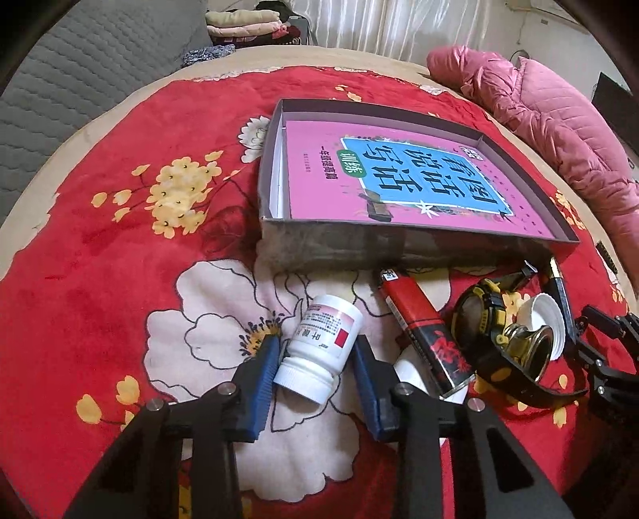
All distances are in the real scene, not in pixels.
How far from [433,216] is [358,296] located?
9.4cm

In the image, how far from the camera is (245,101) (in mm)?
281

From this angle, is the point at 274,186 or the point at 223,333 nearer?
the point at 223,333

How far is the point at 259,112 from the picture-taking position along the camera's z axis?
245 millimetres

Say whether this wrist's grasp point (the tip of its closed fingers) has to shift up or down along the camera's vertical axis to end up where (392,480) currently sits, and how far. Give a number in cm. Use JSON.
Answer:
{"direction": "down", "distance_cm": 5.5}

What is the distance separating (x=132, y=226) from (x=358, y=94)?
366 mm

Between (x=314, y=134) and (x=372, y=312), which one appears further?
(x=314, y=134)

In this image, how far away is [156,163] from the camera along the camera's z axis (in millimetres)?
171

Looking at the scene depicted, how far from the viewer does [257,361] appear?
0.09m

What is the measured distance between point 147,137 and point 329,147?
226 mm

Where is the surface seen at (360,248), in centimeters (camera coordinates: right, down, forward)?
(2.3, -1.6, 12.5)

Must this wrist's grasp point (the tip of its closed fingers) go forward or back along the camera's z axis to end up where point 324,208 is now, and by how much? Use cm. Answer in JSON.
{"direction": "forward", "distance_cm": 2.7}

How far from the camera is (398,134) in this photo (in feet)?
0.83

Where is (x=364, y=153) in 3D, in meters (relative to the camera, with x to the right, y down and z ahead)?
(0.046, -0.122, 0.213)

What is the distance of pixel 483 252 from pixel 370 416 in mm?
128

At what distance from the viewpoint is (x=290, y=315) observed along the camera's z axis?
0.12m

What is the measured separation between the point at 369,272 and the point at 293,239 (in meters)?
0.05

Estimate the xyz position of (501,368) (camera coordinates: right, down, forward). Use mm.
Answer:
(90, 43, 88)

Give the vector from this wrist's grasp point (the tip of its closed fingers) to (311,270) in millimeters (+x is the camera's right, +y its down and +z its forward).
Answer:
(-3, -39, 3)

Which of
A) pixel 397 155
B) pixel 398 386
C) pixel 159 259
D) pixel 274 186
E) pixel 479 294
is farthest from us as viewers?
pixel 397 155

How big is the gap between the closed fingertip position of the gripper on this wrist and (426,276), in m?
0.08

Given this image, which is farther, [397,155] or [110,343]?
[397,155]

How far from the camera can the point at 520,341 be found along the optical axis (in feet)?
0.32

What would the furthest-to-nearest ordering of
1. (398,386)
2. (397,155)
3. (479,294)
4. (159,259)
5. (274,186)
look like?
1. (397,155)
2. (274,186)
3. (159,259)
4. (479,294)
5. (398,386)

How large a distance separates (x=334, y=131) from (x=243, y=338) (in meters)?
0.24

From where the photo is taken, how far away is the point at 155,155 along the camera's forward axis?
18.1 cm

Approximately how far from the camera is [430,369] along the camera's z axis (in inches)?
3.82
